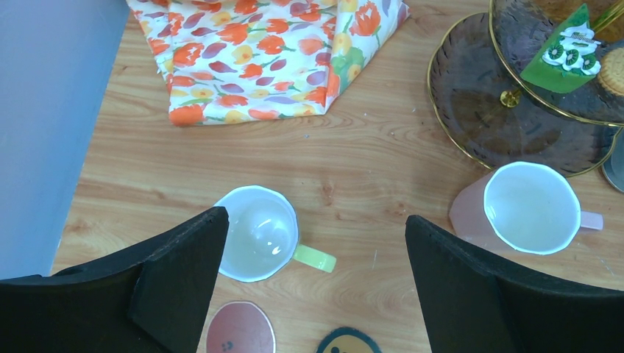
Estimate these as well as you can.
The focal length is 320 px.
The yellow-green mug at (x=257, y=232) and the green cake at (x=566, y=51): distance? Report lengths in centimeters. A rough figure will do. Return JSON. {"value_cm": 35}
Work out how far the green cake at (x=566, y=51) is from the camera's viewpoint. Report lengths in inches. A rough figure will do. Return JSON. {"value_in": 10}
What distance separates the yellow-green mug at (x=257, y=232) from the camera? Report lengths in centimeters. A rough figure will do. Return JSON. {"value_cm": 38}
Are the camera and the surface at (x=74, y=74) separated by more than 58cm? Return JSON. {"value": false}
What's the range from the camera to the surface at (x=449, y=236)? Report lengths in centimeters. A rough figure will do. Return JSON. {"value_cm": 11}
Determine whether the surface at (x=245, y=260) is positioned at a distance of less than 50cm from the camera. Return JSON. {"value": true}
